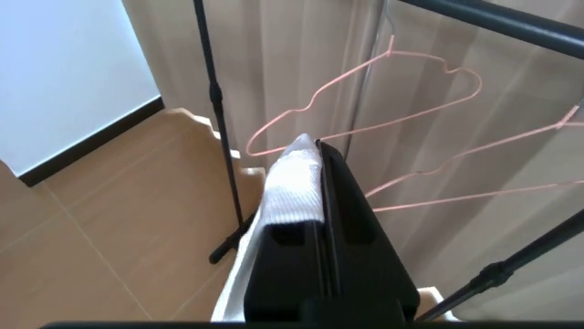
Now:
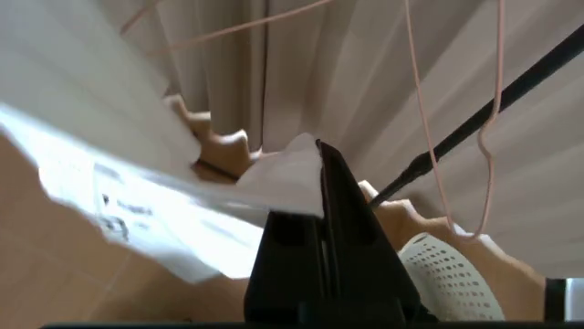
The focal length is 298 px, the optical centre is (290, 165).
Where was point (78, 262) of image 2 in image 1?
[140, 296]
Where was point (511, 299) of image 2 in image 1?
out of view
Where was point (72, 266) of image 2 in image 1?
[135, 298]
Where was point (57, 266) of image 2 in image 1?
[124, 294]
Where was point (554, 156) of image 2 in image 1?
out of view
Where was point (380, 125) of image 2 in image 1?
[451, 228]
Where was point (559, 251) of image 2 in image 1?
out of view
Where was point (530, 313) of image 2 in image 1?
out of view
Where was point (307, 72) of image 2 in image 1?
[383, 165]
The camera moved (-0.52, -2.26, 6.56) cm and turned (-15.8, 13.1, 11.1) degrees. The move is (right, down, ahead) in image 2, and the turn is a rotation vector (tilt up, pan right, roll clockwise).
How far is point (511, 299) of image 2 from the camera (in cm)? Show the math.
Match in image 1: out of view, so can't triangulate
Depth by eye ≈ 129.2 cm
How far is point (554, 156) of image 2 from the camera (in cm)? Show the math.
Match in image 1: out of view, so can't triangulate
Depth by eye ≈ 74.7 cm
